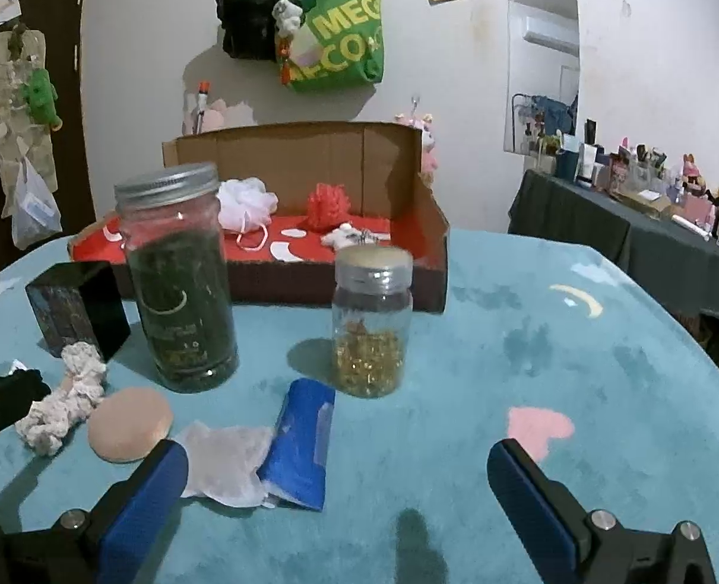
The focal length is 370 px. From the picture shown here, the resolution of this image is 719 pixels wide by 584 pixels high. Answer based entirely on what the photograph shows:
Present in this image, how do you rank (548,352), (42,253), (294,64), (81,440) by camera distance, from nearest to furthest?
(81,440) → (548,352) → (42,253) → (294,64)

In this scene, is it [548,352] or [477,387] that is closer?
[477,387]

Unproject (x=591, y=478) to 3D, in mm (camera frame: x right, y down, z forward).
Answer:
(126, 93, 146)

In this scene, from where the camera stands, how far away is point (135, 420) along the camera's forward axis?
16.3 centimetres

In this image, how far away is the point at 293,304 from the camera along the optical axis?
29.6 centimetres

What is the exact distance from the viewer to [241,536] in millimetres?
120

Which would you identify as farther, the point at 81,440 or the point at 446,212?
the point at 446,212

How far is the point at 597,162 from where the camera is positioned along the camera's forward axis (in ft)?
3.413

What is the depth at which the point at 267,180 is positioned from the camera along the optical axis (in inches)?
19.63

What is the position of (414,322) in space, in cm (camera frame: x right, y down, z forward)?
(4.2, 2.3, 27.8)

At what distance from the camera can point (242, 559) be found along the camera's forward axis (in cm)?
11.0

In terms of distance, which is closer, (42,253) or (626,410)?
(626,410)

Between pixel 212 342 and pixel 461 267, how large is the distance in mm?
273

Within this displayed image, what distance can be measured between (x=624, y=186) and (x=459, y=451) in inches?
48.68

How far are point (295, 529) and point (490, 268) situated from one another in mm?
336

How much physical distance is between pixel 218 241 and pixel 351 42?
1053 mm

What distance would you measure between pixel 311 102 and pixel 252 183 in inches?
35.67

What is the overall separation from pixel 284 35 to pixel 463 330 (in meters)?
1.091

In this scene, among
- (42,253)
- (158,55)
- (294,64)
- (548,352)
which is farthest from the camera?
(158,55)

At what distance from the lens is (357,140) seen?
469mm

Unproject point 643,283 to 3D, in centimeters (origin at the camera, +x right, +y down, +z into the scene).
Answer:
(66.1, -4.4, 65.8)

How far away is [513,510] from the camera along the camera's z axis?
82 millimetres

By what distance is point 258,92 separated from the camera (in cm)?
115.0
